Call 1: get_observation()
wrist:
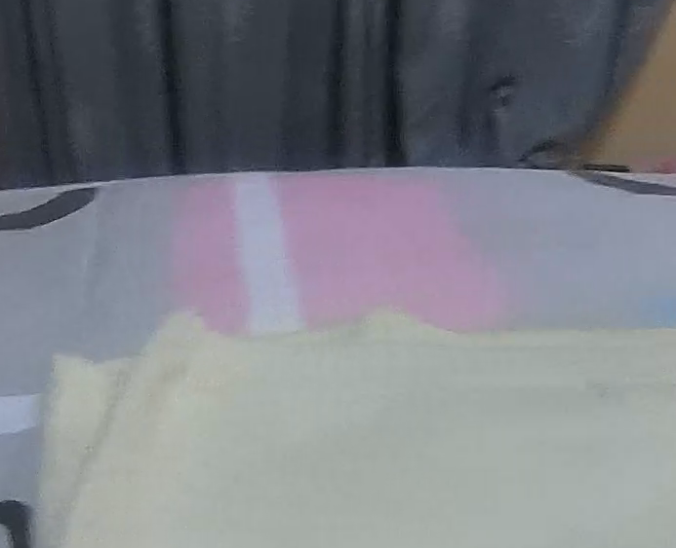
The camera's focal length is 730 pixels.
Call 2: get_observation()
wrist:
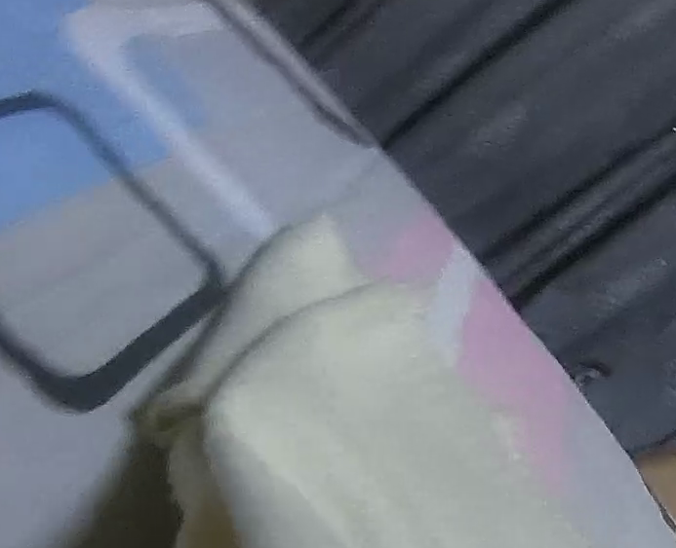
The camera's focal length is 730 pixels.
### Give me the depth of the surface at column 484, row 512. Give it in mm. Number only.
257

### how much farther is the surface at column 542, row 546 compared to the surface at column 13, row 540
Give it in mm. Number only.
143

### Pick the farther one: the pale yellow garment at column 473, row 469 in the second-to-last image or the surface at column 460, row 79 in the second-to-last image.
surface at column 460, row 79 in the second-to-last image

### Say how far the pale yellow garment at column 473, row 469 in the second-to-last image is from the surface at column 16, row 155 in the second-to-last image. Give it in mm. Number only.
1187

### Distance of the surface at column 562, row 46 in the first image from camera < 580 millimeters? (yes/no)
no

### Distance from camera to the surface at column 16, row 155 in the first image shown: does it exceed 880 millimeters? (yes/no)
yes

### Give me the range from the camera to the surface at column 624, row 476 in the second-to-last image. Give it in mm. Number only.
226

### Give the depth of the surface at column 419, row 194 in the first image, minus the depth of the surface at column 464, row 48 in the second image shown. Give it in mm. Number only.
-772

